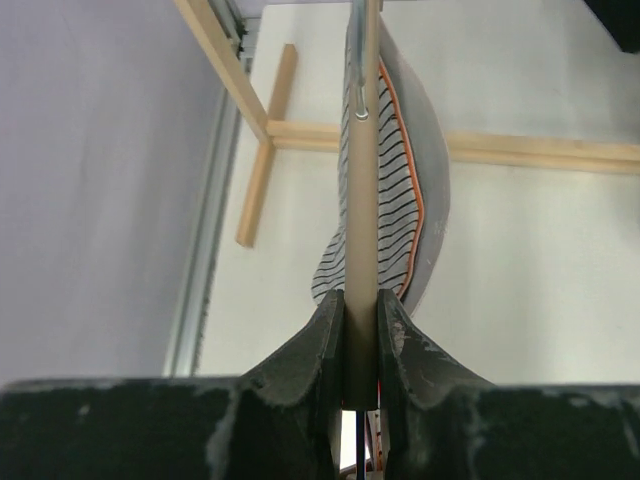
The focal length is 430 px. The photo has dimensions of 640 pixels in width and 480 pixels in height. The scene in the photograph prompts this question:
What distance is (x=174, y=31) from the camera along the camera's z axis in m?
0.526

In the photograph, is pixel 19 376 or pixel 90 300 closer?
pixel 19 376

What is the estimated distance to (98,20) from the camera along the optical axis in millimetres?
412

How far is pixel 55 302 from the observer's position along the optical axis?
0.383 meters

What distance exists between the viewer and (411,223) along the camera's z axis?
6.02 inches

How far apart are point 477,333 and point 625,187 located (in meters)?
0.234

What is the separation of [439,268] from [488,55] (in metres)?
0.287

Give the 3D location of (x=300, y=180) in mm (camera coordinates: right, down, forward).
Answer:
(-22, -71, 524)

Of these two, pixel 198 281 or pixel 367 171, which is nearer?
pixel 367 171

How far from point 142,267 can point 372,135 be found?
0.406m

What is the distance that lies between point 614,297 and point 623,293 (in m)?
0.010

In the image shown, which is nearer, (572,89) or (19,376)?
(19,376)

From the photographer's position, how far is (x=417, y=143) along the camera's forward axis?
0.161 metres

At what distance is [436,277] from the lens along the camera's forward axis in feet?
1.492

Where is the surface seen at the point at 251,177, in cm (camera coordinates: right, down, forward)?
(-7.8, -7.3, 51.8)

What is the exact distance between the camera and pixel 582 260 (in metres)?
0.427

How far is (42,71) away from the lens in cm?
36.0
